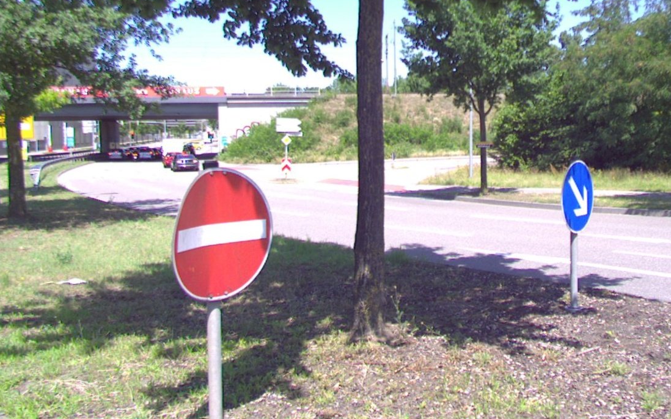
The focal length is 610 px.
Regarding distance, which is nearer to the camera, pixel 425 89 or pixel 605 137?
pixel 425 89

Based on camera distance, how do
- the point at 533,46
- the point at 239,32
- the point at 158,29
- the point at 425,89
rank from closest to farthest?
the point at 239,32
the point at 158,29
the point at 533,46
the point at 425,89

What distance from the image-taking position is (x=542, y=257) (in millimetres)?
8426

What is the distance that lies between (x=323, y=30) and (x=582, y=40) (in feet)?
87.4

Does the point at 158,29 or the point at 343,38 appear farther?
the point at 158,29

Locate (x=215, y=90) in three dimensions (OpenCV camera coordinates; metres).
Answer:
(-12.66, -12.55, 67.24)

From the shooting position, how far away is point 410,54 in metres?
23.6

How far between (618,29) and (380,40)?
1094 inches

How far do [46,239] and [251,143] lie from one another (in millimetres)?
50651

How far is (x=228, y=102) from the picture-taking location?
67294 millimetres

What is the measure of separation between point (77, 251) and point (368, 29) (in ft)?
24.0

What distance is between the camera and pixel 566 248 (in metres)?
9.32

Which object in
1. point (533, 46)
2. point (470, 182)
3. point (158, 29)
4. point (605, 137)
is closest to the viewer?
point (158, 29)

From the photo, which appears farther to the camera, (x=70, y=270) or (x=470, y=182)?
(x=470, y=182)

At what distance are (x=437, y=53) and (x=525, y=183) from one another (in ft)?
24.1

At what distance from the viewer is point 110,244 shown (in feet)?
34.5

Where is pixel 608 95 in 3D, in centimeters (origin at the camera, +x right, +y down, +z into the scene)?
(1219, -490, 2560)

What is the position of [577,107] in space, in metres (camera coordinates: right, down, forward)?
(13.32, -5.41, 31.89)

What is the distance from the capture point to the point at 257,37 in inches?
259

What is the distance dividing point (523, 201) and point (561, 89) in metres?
11.8

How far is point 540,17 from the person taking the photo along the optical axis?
5.86 meters

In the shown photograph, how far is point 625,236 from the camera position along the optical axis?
1052cm

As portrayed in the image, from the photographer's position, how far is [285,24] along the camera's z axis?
6.60 meters
